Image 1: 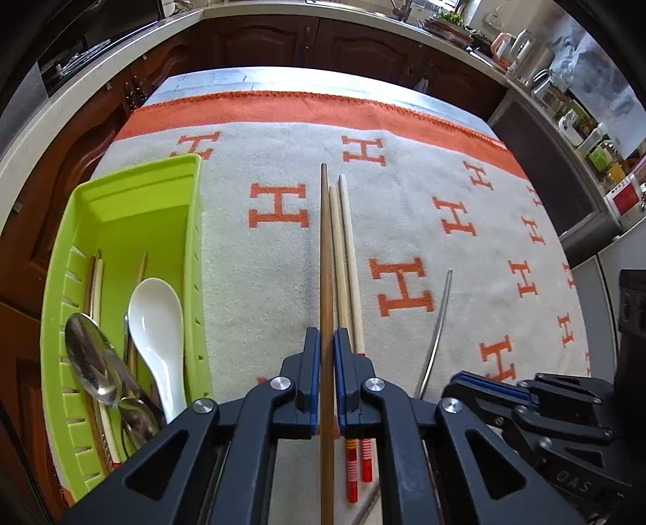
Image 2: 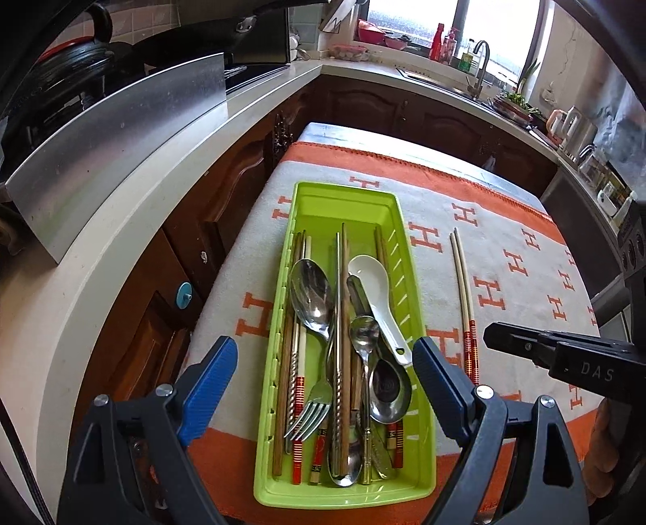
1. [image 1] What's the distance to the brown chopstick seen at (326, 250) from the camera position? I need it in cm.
15.8 centimeters
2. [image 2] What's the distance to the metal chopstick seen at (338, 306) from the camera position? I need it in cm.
21.1 centimeters
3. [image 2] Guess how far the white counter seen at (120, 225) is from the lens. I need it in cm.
14.2 centimeters
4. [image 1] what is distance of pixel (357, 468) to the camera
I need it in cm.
12.2 centimeters
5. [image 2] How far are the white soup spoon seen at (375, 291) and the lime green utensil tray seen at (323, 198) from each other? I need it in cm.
12.5 centimeters
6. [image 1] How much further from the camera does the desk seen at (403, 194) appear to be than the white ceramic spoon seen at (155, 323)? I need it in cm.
9.4 centimeters
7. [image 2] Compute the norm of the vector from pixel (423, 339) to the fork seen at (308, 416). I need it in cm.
10.9 centimeters
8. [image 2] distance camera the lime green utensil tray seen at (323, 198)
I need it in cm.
28.1 centimeters
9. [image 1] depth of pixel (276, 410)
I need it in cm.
7.2 centimeters
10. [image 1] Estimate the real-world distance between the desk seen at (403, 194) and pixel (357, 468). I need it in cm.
23.0 centimeters
